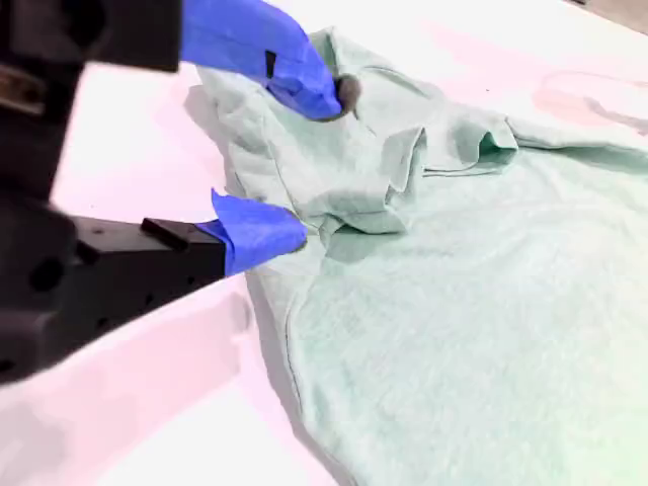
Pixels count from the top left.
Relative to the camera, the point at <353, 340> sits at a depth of 14.9 centimetres.
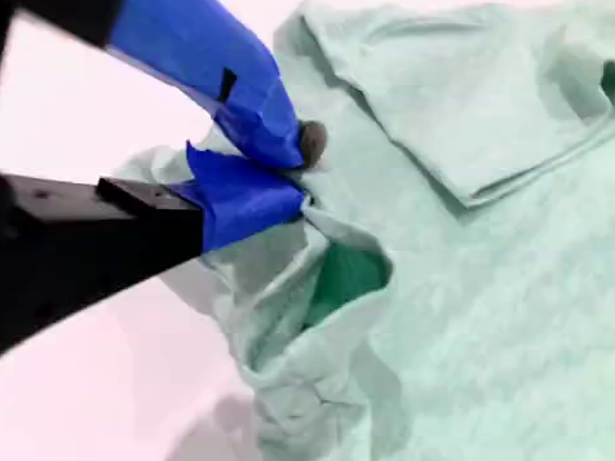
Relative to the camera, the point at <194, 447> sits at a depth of 17.5 centimetres.
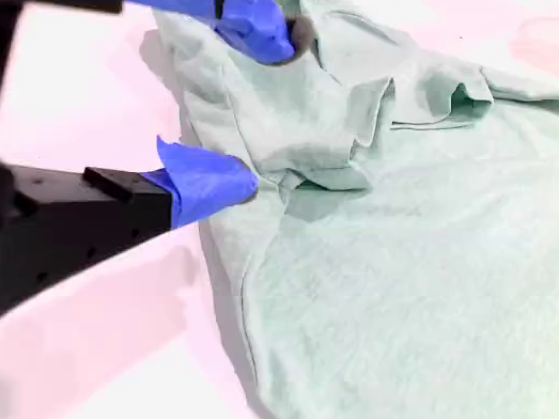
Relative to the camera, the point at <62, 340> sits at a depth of 13.6 centimetres.
